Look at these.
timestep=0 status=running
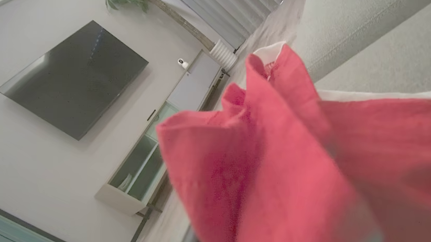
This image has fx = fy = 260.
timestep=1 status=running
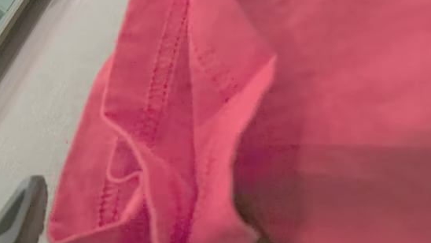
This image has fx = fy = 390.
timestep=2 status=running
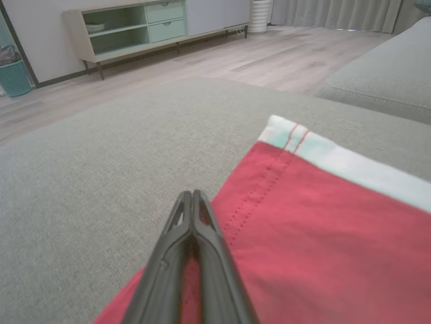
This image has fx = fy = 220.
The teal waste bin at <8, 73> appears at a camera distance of 153 centimetres.
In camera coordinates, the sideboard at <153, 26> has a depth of 198 centimetres.
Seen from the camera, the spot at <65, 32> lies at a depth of 176 centimetres.
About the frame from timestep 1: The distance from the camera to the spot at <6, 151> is 36 centimetres.
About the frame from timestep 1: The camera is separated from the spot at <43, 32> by 200 centimetres.
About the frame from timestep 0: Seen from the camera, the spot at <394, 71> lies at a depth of 25 centimetres.
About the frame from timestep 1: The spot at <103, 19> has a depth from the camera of 40 centimetres.
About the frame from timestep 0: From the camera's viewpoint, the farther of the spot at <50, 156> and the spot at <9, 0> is the spot at <9, 0>.
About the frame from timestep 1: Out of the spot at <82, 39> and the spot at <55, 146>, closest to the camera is the spot at <55, 146>.
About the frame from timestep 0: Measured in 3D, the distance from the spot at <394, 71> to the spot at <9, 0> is 342 centimetres.
